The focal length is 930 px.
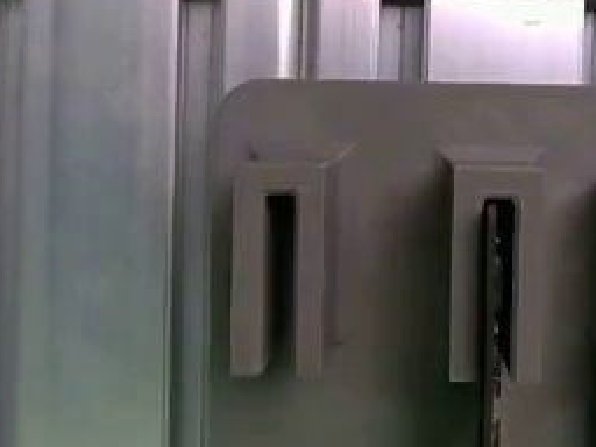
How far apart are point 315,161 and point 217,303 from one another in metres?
0.035

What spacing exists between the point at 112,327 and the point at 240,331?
4.2 cm

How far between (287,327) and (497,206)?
44 millimetres

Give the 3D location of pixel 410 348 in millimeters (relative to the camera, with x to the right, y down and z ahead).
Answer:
(22, 23, 176)

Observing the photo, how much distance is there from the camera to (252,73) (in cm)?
17.9

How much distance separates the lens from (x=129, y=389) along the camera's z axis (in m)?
0.189

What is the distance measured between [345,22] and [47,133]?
62 mm

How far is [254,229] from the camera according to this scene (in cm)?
15.4

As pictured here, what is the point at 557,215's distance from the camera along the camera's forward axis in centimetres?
16.9

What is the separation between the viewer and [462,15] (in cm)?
17.2

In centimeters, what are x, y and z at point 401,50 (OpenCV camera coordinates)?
(2.0, -3.4, 17.6)

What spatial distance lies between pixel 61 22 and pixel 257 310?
7.2 centimetres

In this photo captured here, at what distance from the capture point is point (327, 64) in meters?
0.177

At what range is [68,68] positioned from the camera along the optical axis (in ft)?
0.601

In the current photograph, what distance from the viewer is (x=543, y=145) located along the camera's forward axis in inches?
6.61

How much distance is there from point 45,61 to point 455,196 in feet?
0.281

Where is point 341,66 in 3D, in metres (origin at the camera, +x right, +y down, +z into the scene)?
(0.008, -0.030, 0.177)

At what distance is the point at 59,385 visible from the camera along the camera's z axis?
0.191 metres
